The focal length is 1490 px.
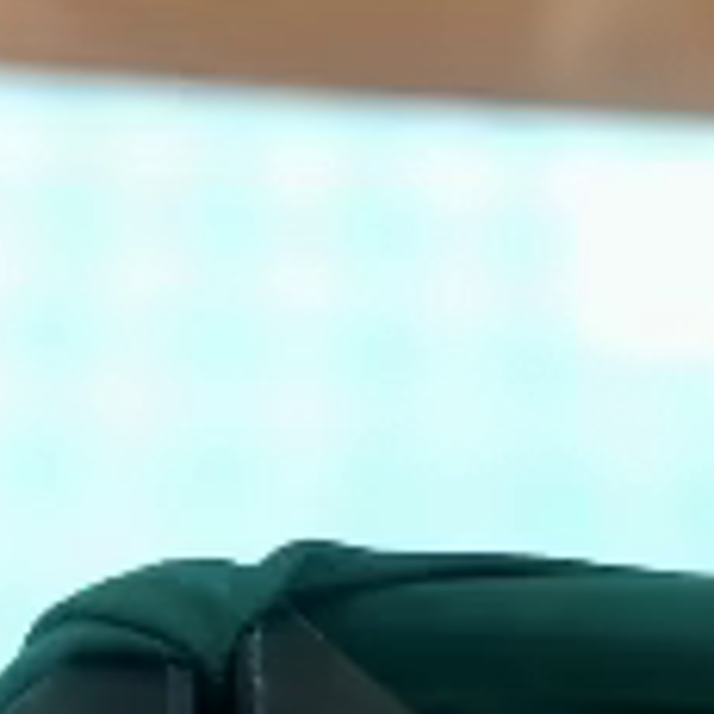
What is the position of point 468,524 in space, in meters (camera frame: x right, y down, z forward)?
(0.049, 0.074, 0.660)

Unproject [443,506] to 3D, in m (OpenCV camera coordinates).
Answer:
(0.038, 0.066, 0.662)

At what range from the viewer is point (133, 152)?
0.727 meters

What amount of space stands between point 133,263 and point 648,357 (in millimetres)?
245

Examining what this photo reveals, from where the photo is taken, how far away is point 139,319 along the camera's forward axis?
67.8 cm

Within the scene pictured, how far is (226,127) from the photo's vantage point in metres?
0.743

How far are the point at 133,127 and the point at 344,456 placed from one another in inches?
7.98

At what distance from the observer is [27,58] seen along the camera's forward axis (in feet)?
2.442

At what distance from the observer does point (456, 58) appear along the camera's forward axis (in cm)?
77.5

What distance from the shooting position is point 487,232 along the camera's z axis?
73.9 cm

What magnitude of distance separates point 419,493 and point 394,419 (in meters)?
0.036

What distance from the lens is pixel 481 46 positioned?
777mm

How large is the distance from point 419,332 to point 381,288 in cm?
2.9

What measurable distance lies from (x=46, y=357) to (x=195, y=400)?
0.070m

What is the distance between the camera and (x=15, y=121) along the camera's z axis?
726 millimetres

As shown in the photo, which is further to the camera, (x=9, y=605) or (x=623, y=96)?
(x=623, y=96)

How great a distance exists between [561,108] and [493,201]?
0.073 metres

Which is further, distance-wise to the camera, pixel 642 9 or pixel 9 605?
pixel 642 9

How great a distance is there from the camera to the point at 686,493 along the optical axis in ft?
2.242

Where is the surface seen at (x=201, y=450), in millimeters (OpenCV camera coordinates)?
(-68, 41, 649)
